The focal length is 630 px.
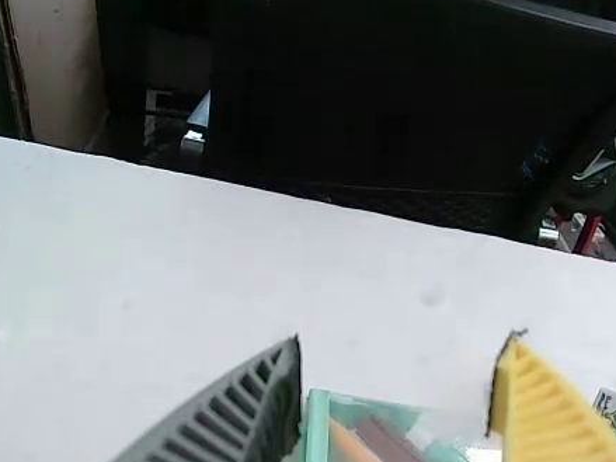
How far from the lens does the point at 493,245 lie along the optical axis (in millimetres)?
499

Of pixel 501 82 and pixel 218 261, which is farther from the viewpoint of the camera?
pixel 501 82

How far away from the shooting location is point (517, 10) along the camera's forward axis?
60.9cm

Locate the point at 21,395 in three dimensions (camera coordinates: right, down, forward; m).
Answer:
(-0.134, 0.077, 0.308)

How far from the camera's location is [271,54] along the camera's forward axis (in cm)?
68.0

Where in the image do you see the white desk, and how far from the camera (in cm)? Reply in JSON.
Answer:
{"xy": [107, 226], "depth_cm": 42.4}

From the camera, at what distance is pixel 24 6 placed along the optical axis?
0.91 metres

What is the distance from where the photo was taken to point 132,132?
1434 millimetres

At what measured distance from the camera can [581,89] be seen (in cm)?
69.1

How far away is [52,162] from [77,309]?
0.15m

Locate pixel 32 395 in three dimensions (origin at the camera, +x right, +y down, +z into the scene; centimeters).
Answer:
(-12.9, 7.7, 30.9)

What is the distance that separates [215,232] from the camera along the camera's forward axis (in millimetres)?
442

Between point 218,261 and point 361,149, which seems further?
point 361,149

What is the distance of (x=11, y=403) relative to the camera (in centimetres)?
30.3

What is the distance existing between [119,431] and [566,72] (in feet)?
1.92

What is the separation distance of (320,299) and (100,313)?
0.13 m

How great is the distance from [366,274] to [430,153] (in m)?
0.35

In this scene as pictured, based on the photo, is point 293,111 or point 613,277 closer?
point 613,277

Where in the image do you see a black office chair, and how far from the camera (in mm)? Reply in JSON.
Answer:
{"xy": [428, 99], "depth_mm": 703}
